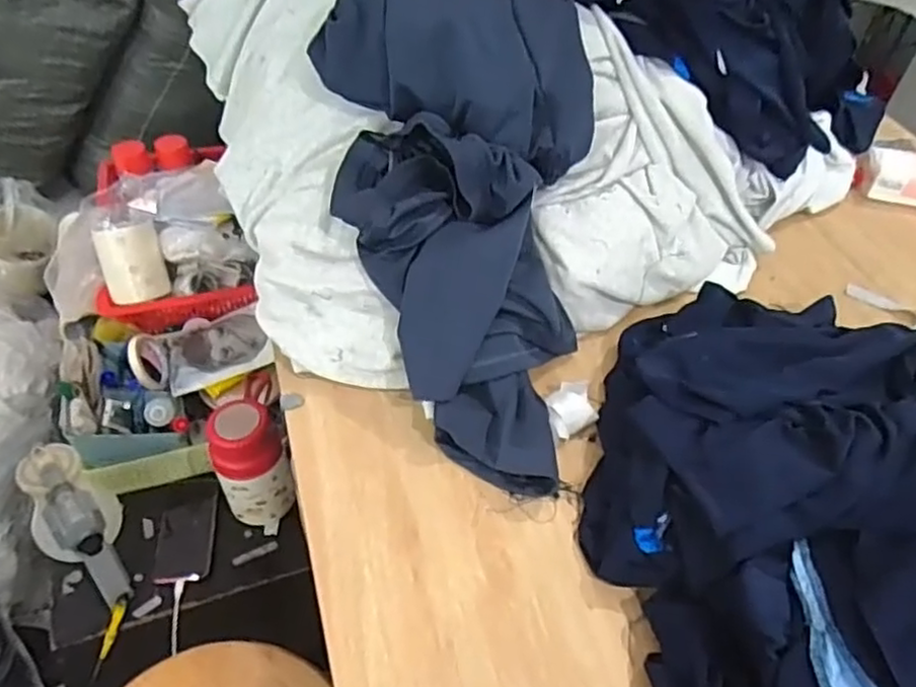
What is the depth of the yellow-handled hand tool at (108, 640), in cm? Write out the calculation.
Edge pixels: (123, 598), (92, 682)
Physical size across the view ≈ 11.8 cm
Apparent size = sqrt((123 - 92)^2 + (682 - 598)^2) = 90 px
Focal length ≈ 690 px
Depth = focal length * physical size / apparent size = 690 * 11.8 / 90 = 90.5 cm
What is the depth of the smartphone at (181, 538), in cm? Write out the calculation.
Edge pixels: (201, 481), (189, 581)
Physical size across the view ≈ 14.8 cm
Apparent size = sqrt((201 - 189)^2 + (581 - 481)^2) = 101 px
Depth = focal length * physical size / apparent size = 690 * 14.8 / 101 = 101.1 cm
